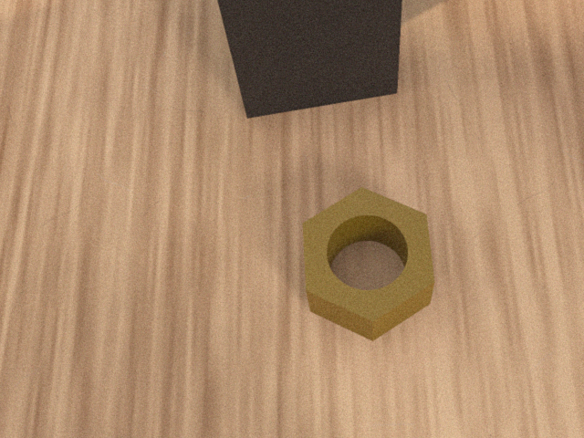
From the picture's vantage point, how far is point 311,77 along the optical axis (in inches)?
11.27

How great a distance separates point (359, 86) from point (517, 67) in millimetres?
59

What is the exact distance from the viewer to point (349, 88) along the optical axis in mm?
296

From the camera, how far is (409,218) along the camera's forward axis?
0.856 feet

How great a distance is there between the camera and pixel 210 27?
12.72 inches

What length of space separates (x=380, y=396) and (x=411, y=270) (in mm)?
40

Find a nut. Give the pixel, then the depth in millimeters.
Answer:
(374, 226), 270 millimeters

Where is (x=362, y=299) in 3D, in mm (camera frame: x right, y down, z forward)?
(21, 24, 251)

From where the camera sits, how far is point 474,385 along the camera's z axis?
0.258 metres

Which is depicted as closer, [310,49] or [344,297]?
[344,297]

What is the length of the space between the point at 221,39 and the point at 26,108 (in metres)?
0.077

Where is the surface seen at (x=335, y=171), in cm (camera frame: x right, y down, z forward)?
(1.5, -1.7, 29.3)

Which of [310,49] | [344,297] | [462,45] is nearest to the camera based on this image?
[344,297]

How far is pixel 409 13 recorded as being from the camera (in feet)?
1.044

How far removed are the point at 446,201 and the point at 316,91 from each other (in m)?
0.059

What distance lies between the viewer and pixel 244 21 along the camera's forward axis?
0.255 metres

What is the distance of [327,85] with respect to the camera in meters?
0.292

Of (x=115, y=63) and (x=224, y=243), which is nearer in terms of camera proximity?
(x=224, y=243)
